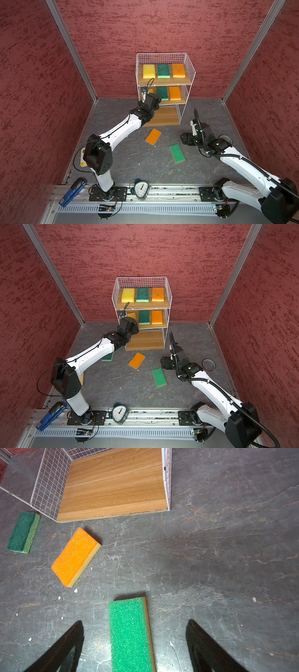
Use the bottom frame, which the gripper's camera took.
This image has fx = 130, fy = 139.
Q1. Distance, please: fingertips to the orange sponge at <76, 556>. [cm] A rough figure will do.
A1. 23

